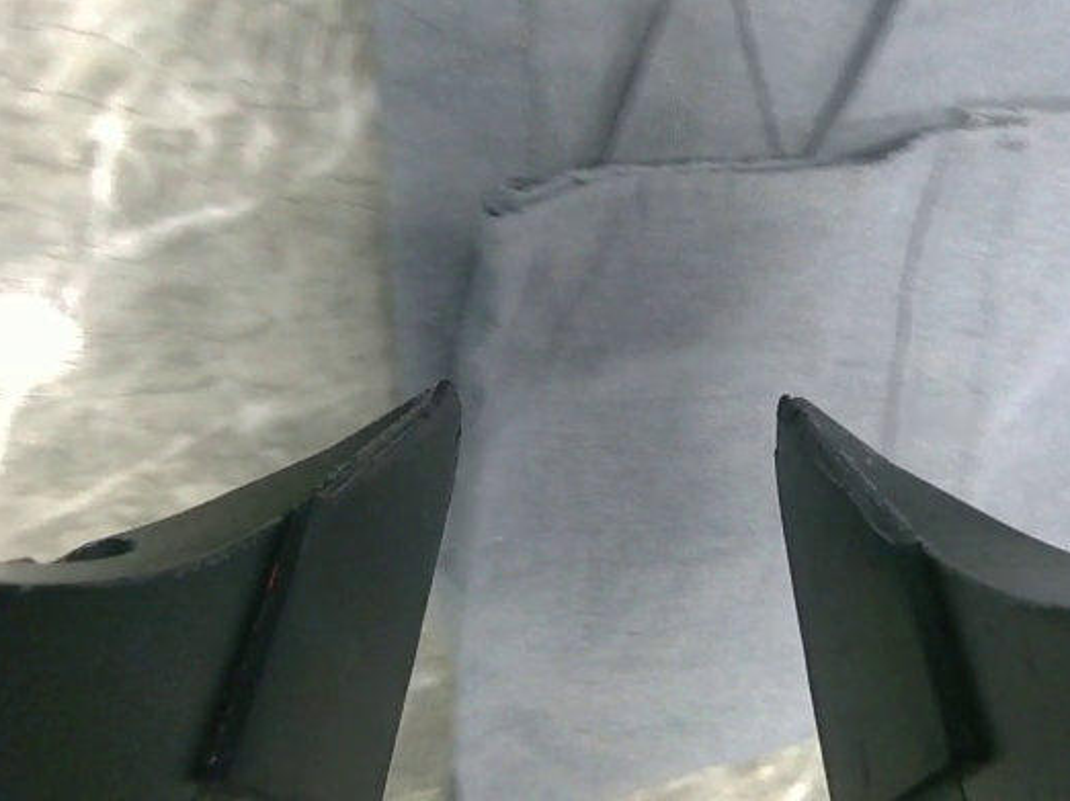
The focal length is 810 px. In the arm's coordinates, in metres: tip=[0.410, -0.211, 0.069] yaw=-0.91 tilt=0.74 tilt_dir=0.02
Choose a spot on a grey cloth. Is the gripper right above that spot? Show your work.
Grey cloth: pixel (958, 289)
Where the gripper would land: (535, 342)
Gap right in the image: about 0.129 m
Gap up in the image: about -0.002 m
Image right, in the arm's axes = (cos(yaw), sin(yaw)) = (cos(-0.91), sin(-0.91)) = (0.614, -0.790)
Image up, in the arm's axes = (-sin(yaw), cos(yaw)) = (0.790, 0.614)
Move = gap right * image right + gap up * image up = 0.129 * (0.614, -0.790) + (-0.002) * (0.790, 0.614) = (0.078, -0.103) m
Goal = tip + move = (0.410, -0.211) + (0.078, -0.103) = (0.488, -0.314) m
Length of the move = sqrt(0.078^2 + (-0.103)^2) = 0.129 m
Lined up (within 0.02 m)? 0.129 >= 0.02, so no
